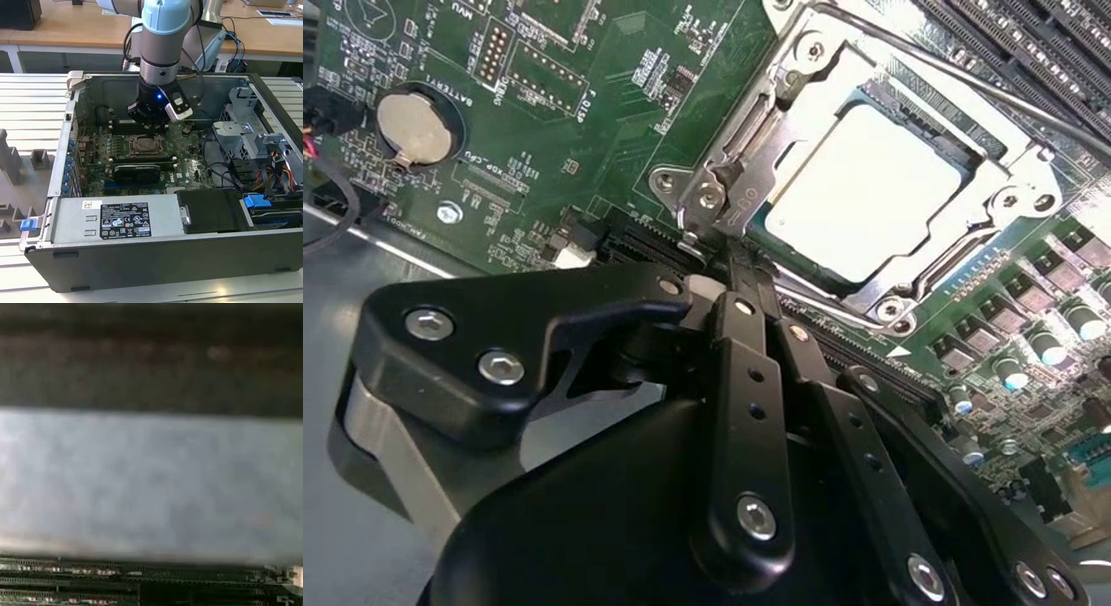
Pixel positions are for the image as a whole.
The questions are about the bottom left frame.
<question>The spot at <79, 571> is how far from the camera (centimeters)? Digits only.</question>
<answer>16.9</answer>
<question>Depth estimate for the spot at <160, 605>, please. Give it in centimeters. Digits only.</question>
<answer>14.0</answer>
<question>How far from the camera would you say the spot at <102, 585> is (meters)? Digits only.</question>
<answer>0.168</answer>
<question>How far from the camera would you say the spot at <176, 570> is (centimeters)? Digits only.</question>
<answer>17.0</answer>
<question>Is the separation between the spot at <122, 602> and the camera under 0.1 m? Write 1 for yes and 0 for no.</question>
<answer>0</answer>
